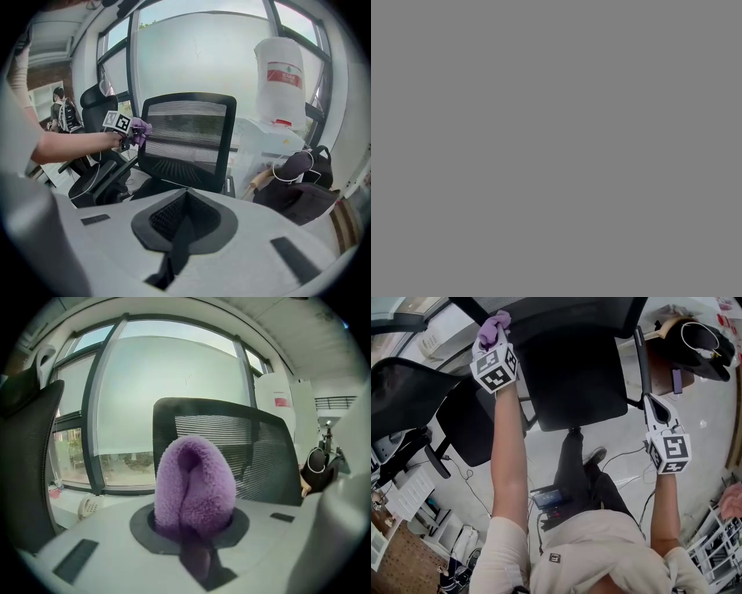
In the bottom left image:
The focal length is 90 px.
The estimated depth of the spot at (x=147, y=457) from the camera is 71.9 centimetres.
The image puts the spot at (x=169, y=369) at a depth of 65.7 centimetres.
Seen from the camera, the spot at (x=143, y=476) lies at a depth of 73.0 centimetres.
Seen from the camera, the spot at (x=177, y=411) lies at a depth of 16.6 centimetres.
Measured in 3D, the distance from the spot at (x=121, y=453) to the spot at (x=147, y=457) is 24.0 centimetres.
